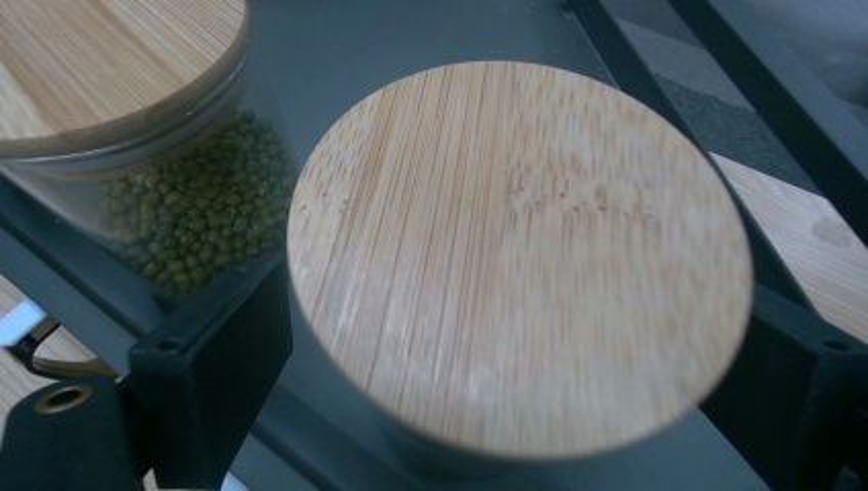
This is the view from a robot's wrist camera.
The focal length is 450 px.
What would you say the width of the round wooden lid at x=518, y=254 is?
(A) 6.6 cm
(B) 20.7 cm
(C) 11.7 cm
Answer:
A
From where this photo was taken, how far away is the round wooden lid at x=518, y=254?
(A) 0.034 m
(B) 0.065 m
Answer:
B
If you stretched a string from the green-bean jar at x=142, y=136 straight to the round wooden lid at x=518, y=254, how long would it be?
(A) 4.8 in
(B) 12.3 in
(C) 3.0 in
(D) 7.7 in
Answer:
C
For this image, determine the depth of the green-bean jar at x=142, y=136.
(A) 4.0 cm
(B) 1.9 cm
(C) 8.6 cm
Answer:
C
